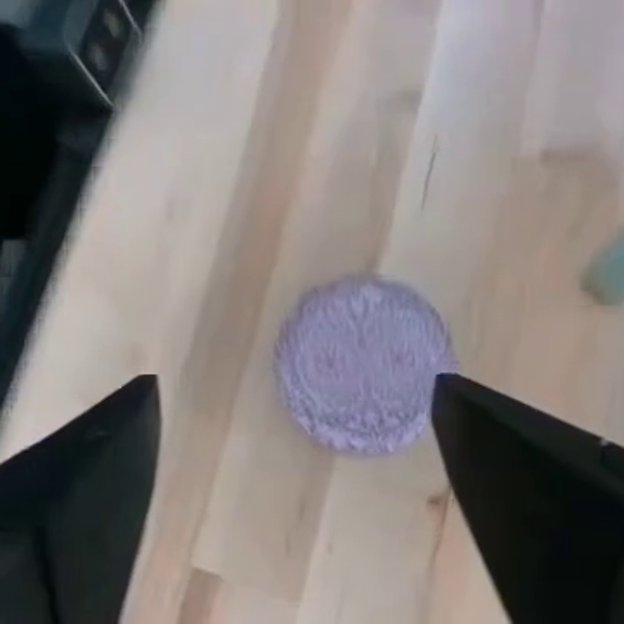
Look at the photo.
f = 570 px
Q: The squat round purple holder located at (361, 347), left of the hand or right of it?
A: Right, as far as I can tell.
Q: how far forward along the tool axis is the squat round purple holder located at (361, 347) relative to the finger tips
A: Roughly 0.08 m.
